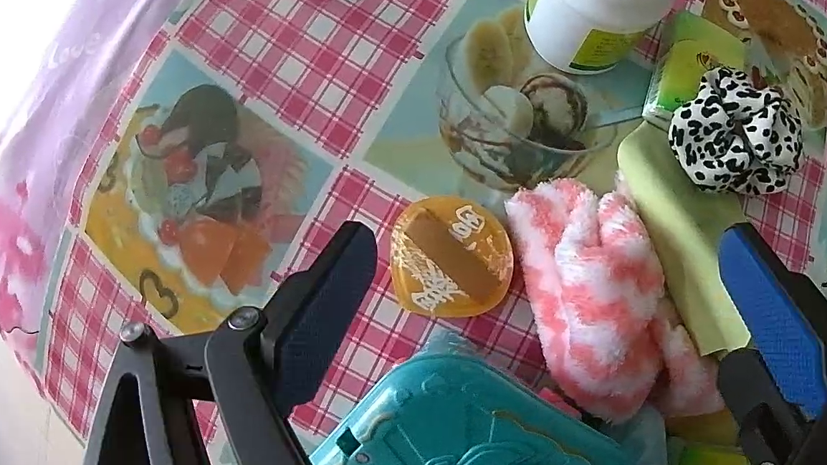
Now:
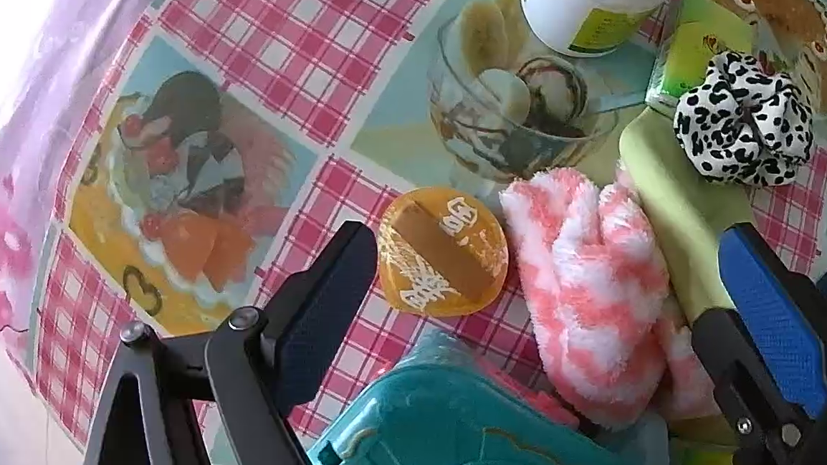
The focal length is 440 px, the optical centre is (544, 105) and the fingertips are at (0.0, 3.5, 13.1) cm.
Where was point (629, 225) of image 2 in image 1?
[626, 229]
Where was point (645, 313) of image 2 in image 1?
[641, 311]
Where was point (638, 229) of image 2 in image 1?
[634, 232]
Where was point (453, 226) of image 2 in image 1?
[462, 232]
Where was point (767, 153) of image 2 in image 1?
[757, 163]
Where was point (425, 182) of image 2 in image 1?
[435, 191]
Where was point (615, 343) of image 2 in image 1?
[614, 338]
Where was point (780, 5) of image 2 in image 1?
[773, 21]
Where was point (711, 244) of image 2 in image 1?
[706, 248]
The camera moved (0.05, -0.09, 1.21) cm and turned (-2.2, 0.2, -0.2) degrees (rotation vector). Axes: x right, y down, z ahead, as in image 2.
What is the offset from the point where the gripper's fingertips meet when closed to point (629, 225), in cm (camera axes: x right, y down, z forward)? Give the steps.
Same point in image 1: (626, 229)
Lens distortion: too large to triangulate
Estimated depth: about 13.5 cm
Right of the camera = (x - centre x) * depth / focal length = (629 - 544) * 13.5 / 440 = 2.6 cm
Down from the camera = (y - centre y) * depth / focal length = (225 - 105) * 13.5 / 440 = 3.7 cm
Offset = (right, down, depth) - fingertips = (2.6, 3.7, 13.5) - (0.0, 3.5, 13.1) = (2.6, 0.2, 0.4) cm
Is that point where the fingertips would close? maybe
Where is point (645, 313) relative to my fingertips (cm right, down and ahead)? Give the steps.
Same point in image 1: (641, 311)
Lens distortion: noticeable, but triangulation still works here
Without the rotation = (641, 311) rotated by (2.2, -0.2, 0.2) degrees = (637, 291)
Parallax in y = 291 - 313 = -22 px
Pixels from centre = 291 - 105 = 186 px
Depth = (focal length * move down - pixels from centre * move ahead) / parallax = (440 * (-0.09) - 186 * 1.21) / (-22) = (-39.6 - 225.06) / (-22) = -264.66 / (-22) = 12.0 cm
Right of the camera: about 3.0 cm
Down from the camera: about 6.3 cm
Offset = (right, down, depth) - fingertips = (3.0, 6.3, 12.0) - (0.0, 3.5, 13.1) = (3.0, 2.8, -1.1) cm
Is that point where the fingertips would close? no
